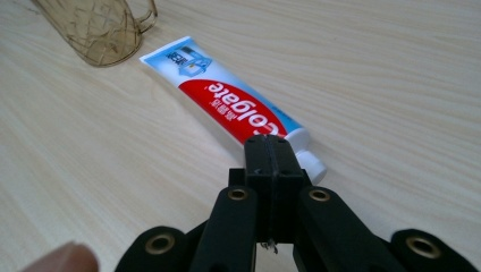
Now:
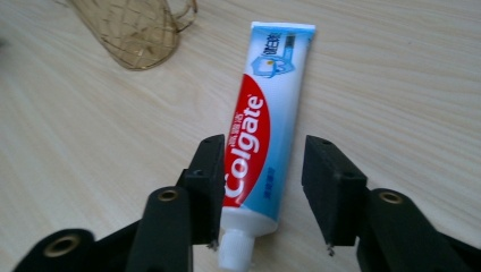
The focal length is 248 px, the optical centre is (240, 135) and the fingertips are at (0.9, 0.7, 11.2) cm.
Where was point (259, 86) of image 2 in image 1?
[205, 79]
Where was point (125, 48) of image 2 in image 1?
[89, 46]
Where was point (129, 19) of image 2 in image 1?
[94, 22]
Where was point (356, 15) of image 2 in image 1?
[294, 17]
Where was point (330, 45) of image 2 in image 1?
[271, 42]
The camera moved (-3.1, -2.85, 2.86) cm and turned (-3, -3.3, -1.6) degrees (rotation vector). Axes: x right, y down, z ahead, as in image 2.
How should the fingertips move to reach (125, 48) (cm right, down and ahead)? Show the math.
Same point in image 1: (89, 46)
Lens distortion: small
Corrected for the turn = (89, 46) rotated by (3, 3.3, 1.6) degrees = (108, 30)
Disparity in y = 30 - 48 = -18 px
Pixels from centre = 30 - 135 = -105 px
Depth = (focal length * move down - pixels from centre * move ahead) / disparity = (248 * (-2.85) - (-105) * 2.86) / (-18) = (-706.8 - (-300.3)) / (-18) = -406.5 / (-18) = 22.6 cm
Right of the camera: about -10.6 cm
Down from the camera: about -8.1 cm
Offset = (right, down, depth) - fingertips = (-10.6, -8.1, 22.6) - (0.9, 0.7, 11.2) = (-11.5, -8.8, 11.4) cm
Would the fingertips close on that exact spot? no
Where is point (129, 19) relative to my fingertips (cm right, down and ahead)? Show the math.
Same point in image 1: (94, 22)
Lens distortion: small, but there's too little parallax to triangulate reliably
Depth: about 20.2 cm
Right of the camera: about -9.1 cm
Down from the camera: about -9.6 cm
Offset = (right, down, depth) - fingertips = (-9.1, -9.6, 20.2) - (0.9, 0.7, 11.2) = (-10.0, -10.3, 9.0) cm
Would the fingertips close on that exact spot? no
